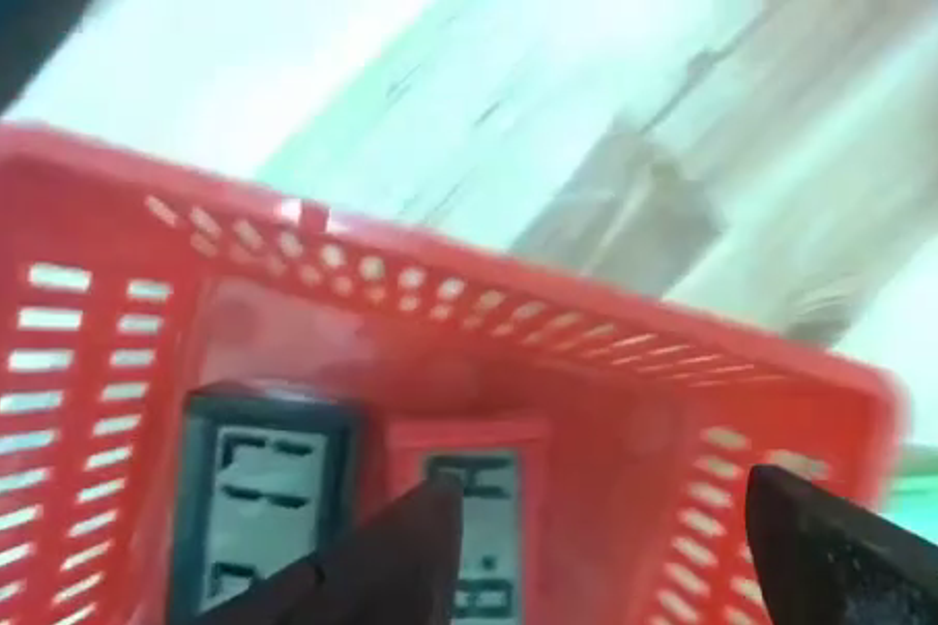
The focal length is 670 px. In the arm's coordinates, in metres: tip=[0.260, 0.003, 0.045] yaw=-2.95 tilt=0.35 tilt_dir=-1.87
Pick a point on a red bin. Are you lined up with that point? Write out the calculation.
Red bin: at (71, 311)
Going straight down, the gripper lands at: (556, 449)
Offset right in the image ≈ -0.089 m
Offset up in the image ≈ 0.030 m
Image right, in the arm's axes = (cos(yaw), sin(yaw)) = (cos(-2.95), sin(-2.95)) = (-0.982, -0.190)
Image up, in the arm's axes = (-sin(yaw), cos(yaw)) = (0.190, -0.982)
Move = offset right * image right + offset up * image up = -0.089 * (-0.982, -0.190) + 0.030 * (0.190, -0.982) = (0.093, -0.013) m
Goal = tip + move = (0.260, 0.003) + (0.093, -0.013) = (0.353, -0.010) m
Distance to move = sqrt(0.093^2 + (-0.013)^2) = 0.094 m
Lined up (within 0.02 m)? 0.094 >= 0.02, so no
